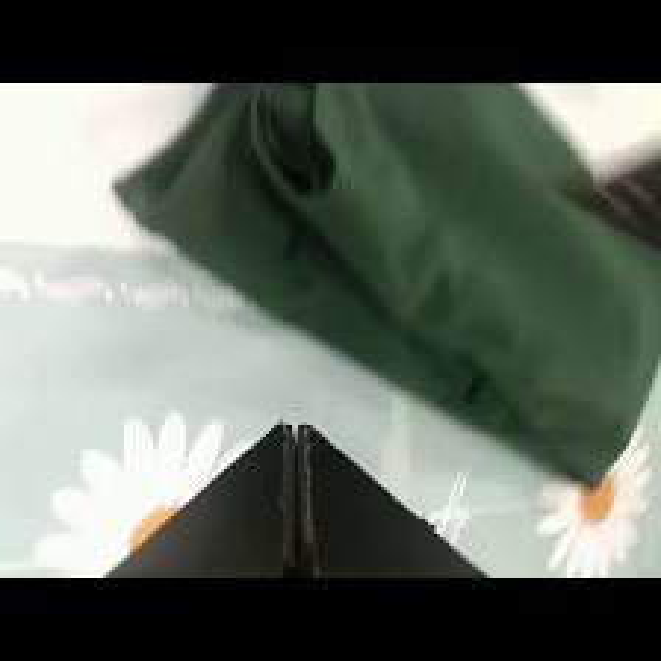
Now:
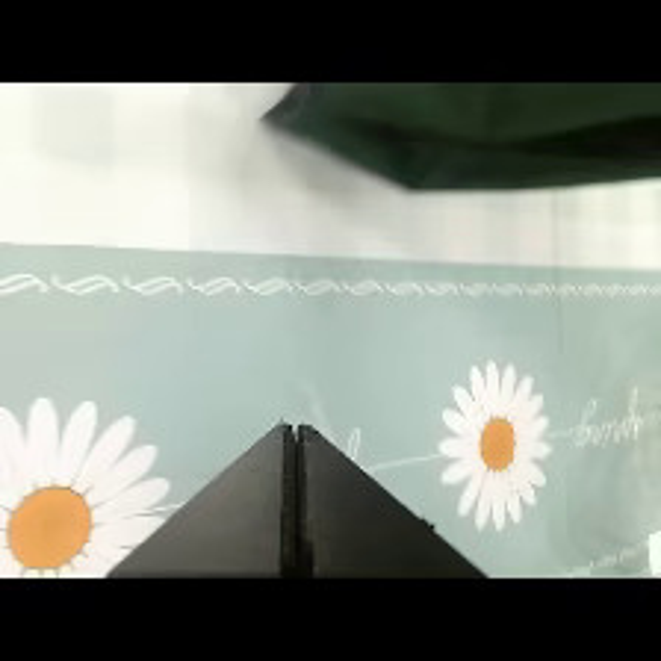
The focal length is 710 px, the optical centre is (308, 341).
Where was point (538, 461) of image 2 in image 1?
[633, 517]
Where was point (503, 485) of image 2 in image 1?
[597, 539]
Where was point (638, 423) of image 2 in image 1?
out of view
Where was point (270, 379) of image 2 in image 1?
[384, 417]
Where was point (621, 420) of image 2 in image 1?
out of view
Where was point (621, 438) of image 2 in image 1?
out of view
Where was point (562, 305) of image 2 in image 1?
out of view
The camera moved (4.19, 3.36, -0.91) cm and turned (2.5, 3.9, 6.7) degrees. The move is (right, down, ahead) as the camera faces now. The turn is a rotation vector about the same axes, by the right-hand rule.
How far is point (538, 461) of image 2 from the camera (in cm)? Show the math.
Match in image 1: (633, 517)
Lens distortion: small
Corrected for the turn = (633, 517) rotated by (-2.5, -3.9, -6.7) degrees = (599, 509)
Disparity in x = 599 − 538 = 61 px
Pixels from centre = 599 − 308 = 291 px
Depth = (focal length × move right − pixels from centre × move ahead) ÷ disparity = (710 × 4.19 − 291 × (-0.91)) ÷ 61 = (2974.9 − (-264.81)) ÷ 61 = 3239.71 ÷ 61 = 53.1 cm
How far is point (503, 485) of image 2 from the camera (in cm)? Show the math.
Match in image 1: (597, 539)
Lens distortion: small
Corrected for the turn = (597, 539) rotated by (-2.5, -3.9, -6.7) degrees = (568, 535)
Disparity in x = 568 − 503 = 65 px
Pixels from centre = 568 − 308 = 260 px
Depth = (focal length × move right − pixels from centre × move ahead) ÷ disparity = (710 × 4.19 − 260 × (-0.91)) ÷ 65 = (2974.9 − (-236.6)) ÷ 65 = 3211.5 ÷ 65 = 49.4 cm
